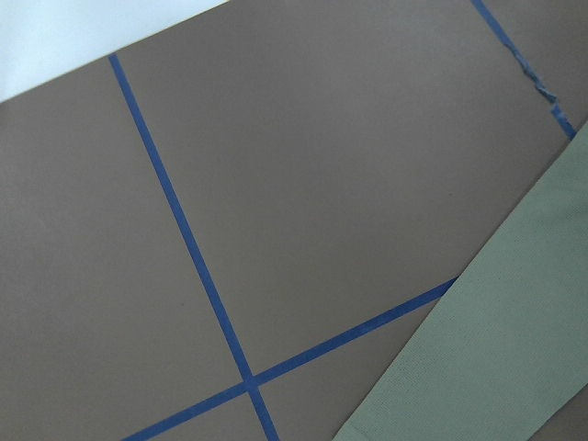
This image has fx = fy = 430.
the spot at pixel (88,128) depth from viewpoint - 18.7 inches
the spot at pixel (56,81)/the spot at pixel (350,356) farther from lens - the spot at pixel (56,81)
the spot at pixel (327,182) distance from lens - 17.5 inches
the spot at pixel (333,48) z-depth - 18.9 inches
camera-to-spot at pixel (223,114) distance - 18.5 inches
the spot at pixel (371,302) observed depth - 16.4 inches
